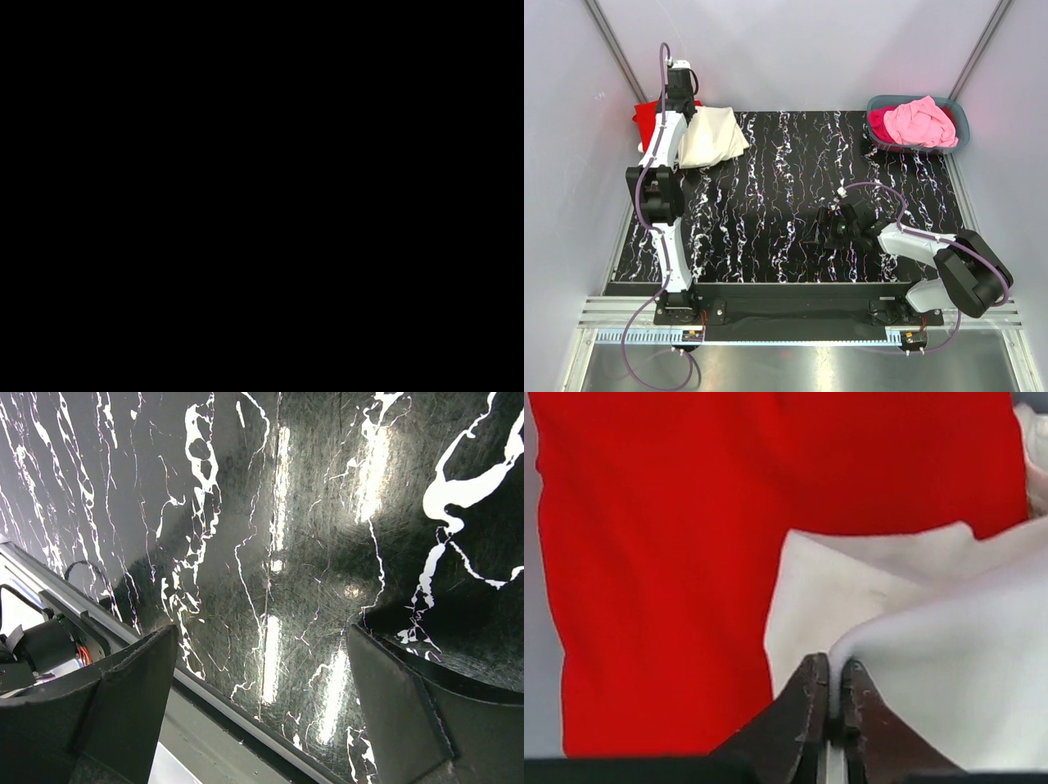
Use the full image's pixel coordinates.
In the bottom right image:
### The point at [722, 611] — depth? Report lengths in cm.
26.3 cm

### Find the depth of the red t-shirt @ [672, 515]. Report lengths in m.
0.269 m

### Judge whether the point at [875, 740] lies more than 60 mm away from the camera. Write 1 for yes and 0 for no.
1

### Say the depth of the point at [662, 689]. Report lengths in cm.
26.9 cm

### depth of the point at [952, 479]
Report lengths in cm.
24.8 cm

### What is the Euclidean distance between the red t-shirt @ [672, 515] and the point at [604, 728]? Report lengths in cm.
10.9 cm

